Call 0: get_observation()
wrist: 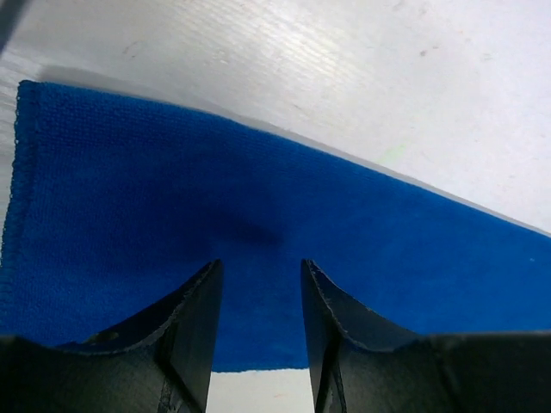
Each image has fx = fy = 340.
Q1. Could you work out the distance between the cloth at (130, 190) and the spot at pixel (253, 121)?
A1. 6 cm.

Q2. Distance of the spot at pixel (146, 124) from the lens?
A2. 13 cm.

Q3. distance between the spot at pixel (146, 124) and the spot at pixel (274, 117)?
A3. 5 cm.

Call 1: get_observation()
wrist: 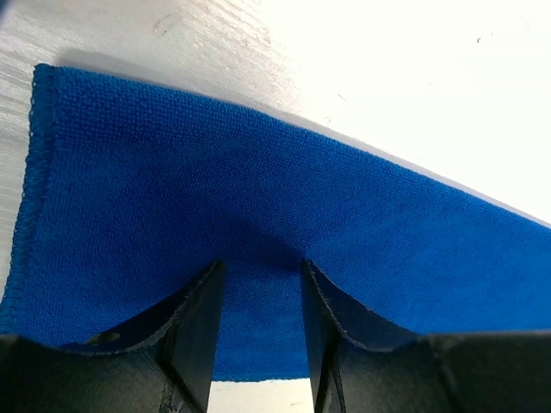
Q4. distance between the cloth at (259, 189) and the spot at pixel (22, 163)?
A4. 8 cm.

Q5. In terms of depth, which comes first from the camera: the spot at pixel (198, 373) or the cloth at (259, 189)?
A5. The spot at pixel (198, 373).

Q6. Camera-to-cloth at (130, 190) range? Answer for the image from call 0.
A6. 14 cm.

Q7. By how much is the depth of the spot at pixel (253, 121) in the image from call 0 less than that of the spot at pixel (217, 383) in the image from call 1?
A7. 5 cm.

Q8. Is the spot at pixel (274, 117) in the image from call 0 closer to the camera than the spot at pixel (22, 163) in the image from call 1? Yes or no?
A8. No.

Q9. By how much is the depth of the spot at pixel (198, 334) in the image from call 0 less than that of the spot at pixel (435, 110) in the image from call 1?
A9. 5 cm.

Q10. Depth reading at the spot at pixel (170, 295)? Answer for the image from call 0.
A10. 10 cm.

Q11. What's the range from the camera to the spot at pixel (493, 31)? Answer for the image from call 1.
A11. 14 cm.

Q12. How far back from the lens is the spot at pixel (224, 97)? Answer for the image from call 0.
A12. 14 cm.

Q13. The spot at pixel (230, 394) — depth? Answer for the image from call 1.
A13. 20 cm.

